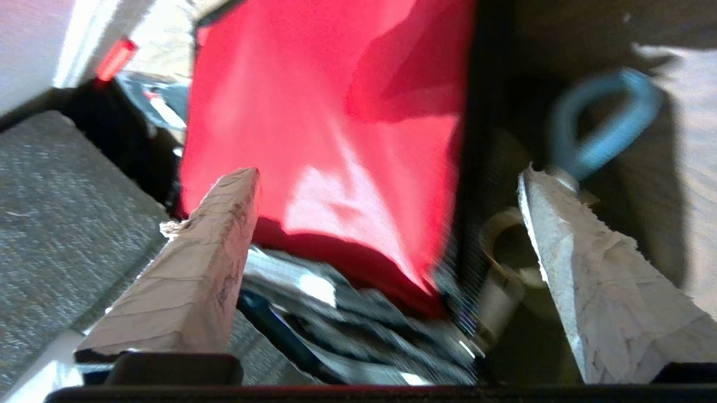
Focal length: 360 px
What is the depth value of the spot at column 629, row 66 (centimeters)? No need to be exact.
18 cm

How far into the scene is the spot at column 63, row 196, counting from the camera (centimeters)? No need to be exact.
53 cm

When you look at this picture and think about how far things are from the camera, which would you say is nearer, the spot at column 155, row 59 or the spot at column 171, row 139?
The spot at column 155, row 59

